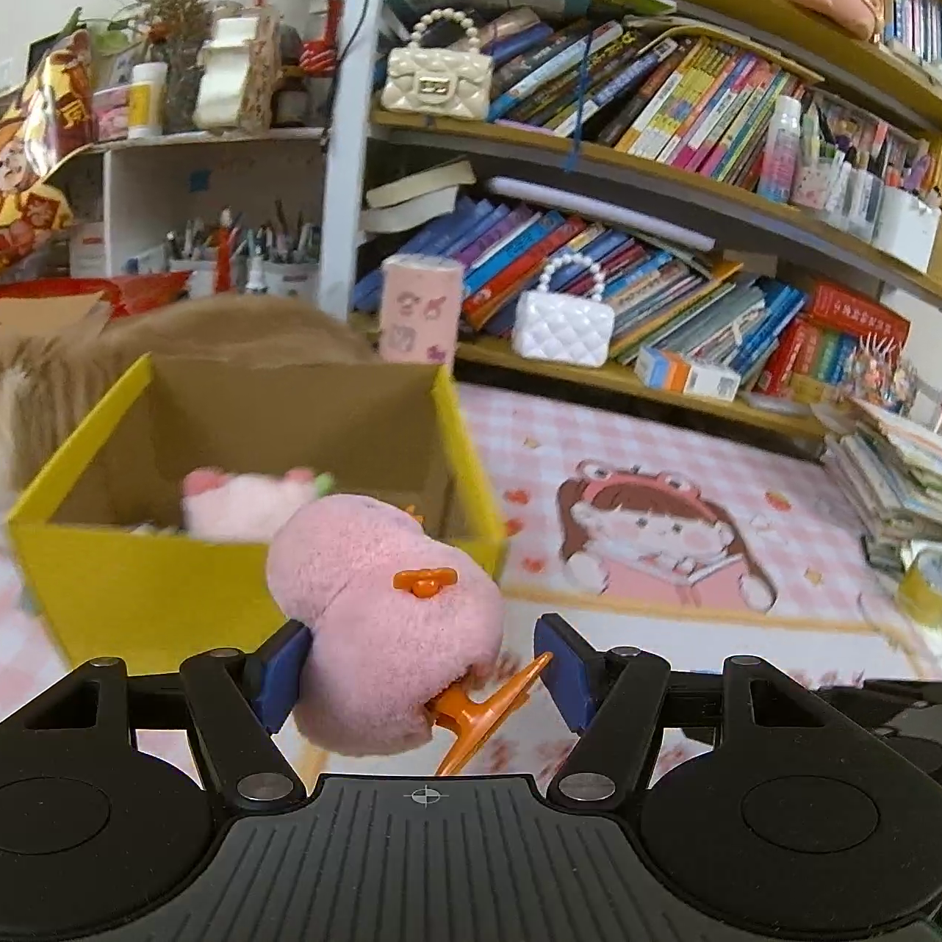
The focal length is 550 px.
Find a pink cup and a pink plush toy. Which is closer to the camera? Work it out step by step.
Pink cup: at (419, 311), depth ≈ 53.6 cm
Pink plush toy: at (386, 619), depth ≈ 11.6 cm
Compare the depths: 11.6 < 53.6
Closer: pink plush toy
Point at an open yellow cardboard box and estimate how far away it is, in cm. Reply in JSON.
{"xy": [147, 575], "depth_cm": 22.3}
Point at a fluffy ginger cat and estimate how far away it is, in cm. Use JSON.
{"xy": [59, 369], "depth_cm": 38.9}
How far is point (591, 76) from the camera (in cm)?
51.5
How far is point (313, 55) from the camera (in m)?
0.570
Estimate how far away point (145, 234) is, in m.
0.766
